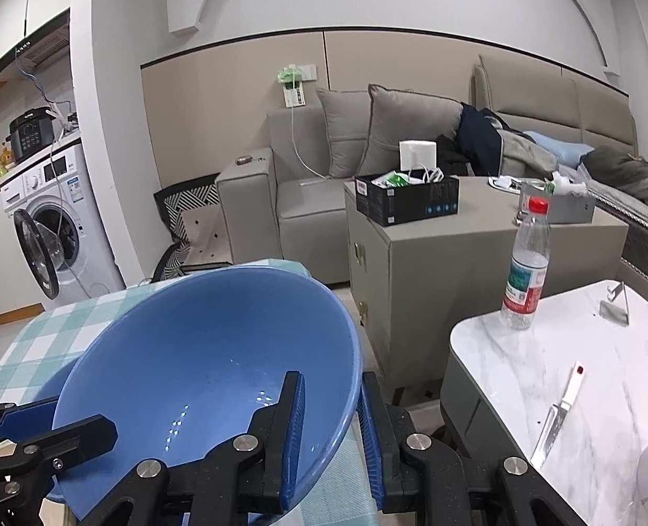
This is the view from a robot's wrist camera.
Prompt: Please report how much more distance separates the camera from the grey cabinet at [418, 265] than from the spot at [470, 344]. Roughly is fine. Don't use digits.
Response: three inches

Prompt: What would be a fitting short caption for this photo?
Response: Robot gripper in a living room

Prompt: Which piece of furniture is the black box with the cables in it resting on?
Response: The black box is on top of the grey cabinet by the sofa.

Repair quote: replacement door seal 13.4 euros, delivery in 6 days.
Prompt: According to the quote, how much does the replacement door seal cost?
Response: 13.4 euros

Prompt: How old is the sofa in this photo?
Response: Can't tell from the photo

